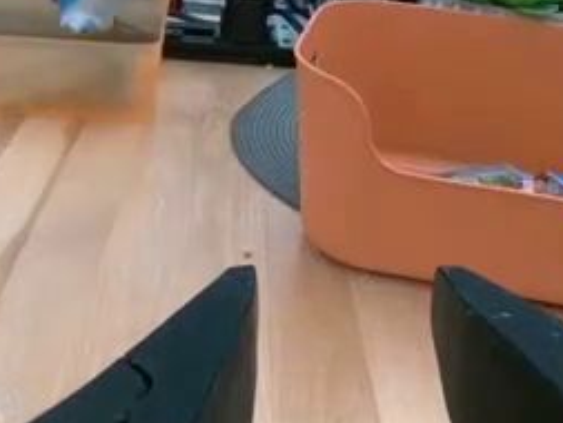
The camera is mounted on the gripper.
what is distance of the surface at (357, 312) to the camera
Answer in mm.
Somewhere near 385mm.

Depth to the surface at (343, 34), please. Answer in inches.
18.9in.

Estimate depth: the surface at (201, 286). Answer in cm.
It's 39.4cm away.

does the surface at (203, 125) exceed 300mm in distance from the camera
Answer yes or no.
yes

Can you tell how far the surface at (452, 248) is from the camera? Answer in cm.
38.6cm.

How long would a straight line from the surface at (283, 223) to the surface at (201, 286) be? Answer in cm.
Around 8.5cm, point to point.

